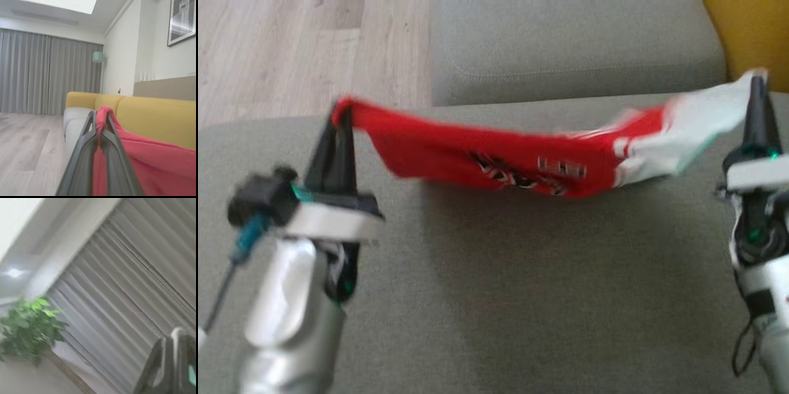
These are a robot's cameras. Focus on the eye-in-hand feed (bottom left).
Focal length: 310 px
lens-to-point (91, 349) distance (feet)	13.9
point (190, 246) depth (from camera) (feet)	11.5
viewer distance to point (30, 389) (feet)	11.0
point (50, 354) depth estimate (feet)	12.3
point (86, 299) range from camera (feet)	13.6
distance camera to point (159, 321) (feet)	12.4
point (89, 318) depth (from camera) (feet)	13.7
point (86, 299) to point (30, 389) straight line (feet)	4.3
